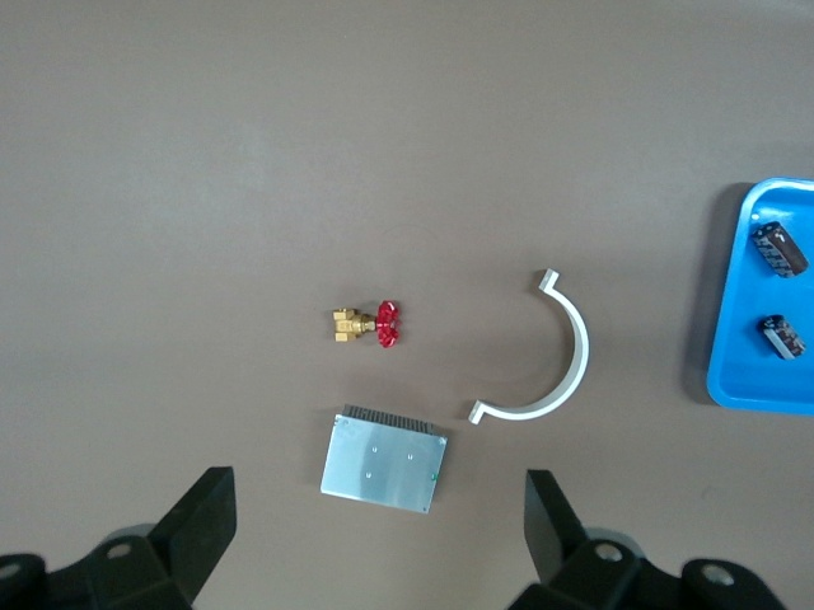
The grey metal box @ (x=382, y=461) sits 418 millimeters from the gripper's fingertips.
